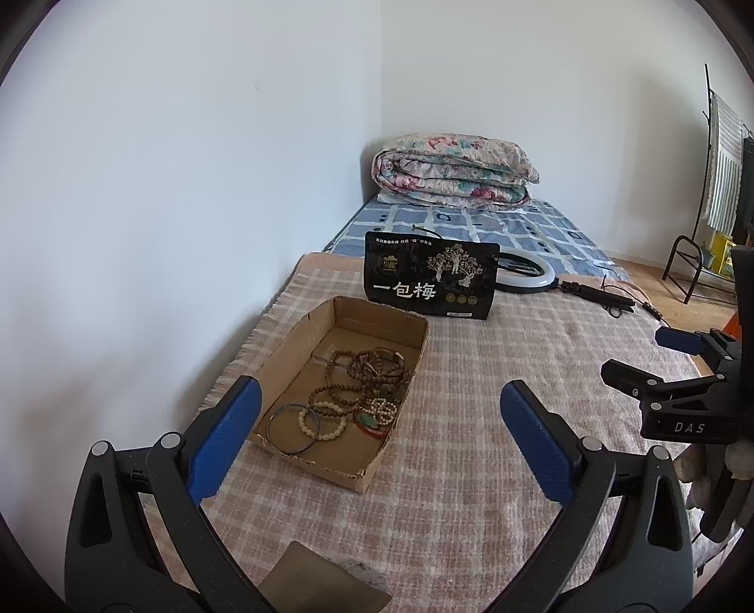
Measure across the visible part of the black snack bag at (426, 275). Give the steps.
True size ≈ 23.8 cm
Opposite edges: (363, 268), (495, 283)
Apparent size = √((495 - 363)² + (283 - 268)²) = 133 px
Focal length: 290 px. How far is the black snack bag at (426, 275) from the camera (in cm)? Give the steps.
Distance = focal length × true size / apparent size = 290 × 23.8 / 133 = 51.9 cm
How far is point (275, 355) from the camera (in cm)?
36.1
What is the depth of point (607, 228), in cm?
150.5
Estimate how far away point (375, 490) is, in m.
0.268
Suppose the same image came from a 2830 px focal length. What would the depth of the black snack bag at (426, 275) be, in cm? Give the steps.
Distance = focal length × true size / apparent size = 2830 × 23.8 / 133 = 506.4 cm
